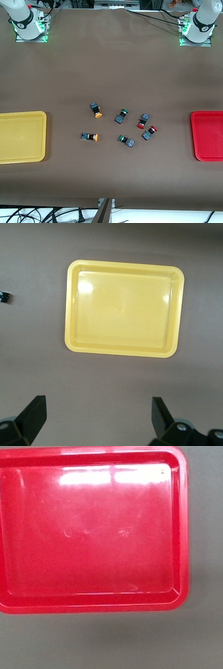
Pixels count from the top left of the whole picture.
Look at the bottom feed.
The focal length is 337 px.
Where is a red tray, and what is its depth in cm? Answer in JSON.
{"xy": [83, 527], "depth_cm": 56.0}
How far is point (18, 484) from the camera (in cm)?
54.8
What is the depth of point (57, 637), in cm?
59.5
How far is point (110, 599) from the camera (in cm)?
56.8
